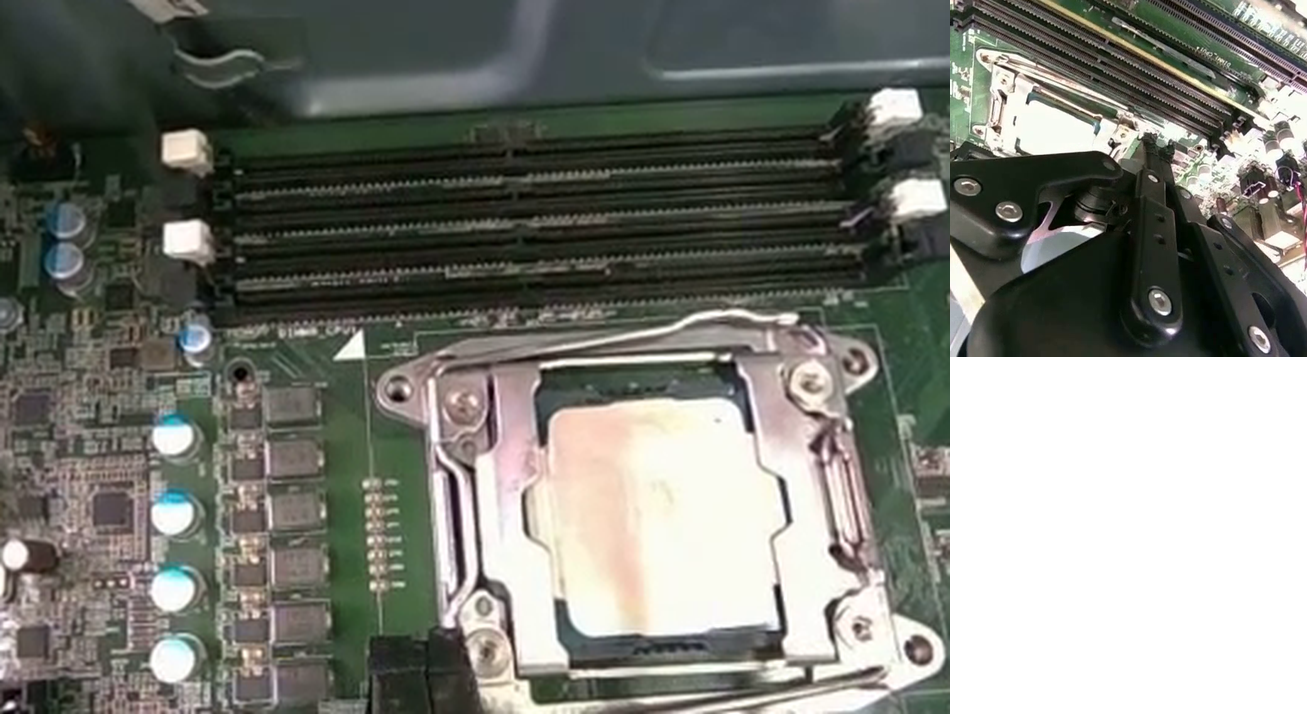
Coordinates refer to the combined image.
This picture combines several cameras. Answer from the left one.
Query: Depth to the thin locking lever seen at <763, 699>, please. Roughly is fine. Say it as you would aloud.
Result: one hundred eighty-eight millimetres
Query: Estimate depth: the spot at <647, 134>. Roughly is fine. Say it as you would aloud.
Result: two hundred sixteen millimetres
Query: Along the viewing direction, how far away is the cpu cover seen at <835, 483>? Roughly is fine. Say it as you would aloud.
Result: one hundred ninety-seven millimetres
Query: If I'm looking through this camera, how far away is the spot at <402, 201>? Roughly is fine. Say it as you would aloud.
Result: two hundred seven millimetres
